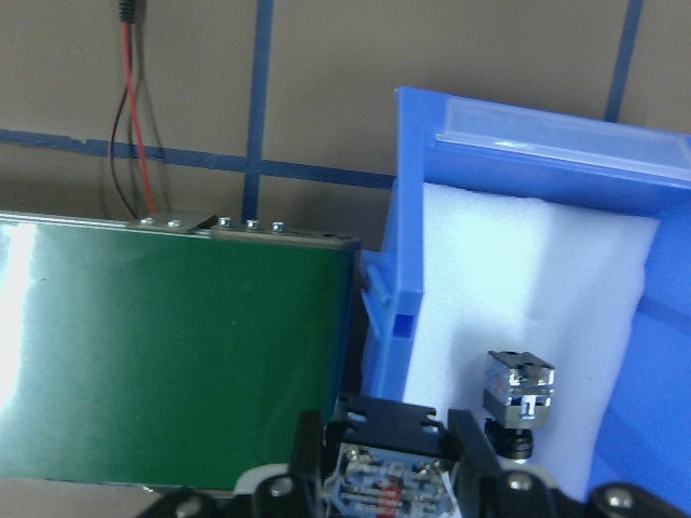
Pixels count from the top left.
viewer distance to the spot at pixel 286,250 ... 27.1 centimeters
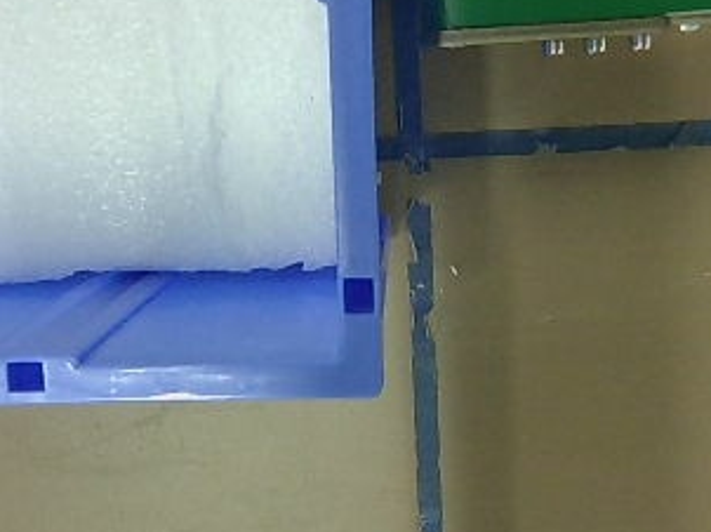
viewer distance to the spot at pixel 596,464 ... 45.1 centimeters
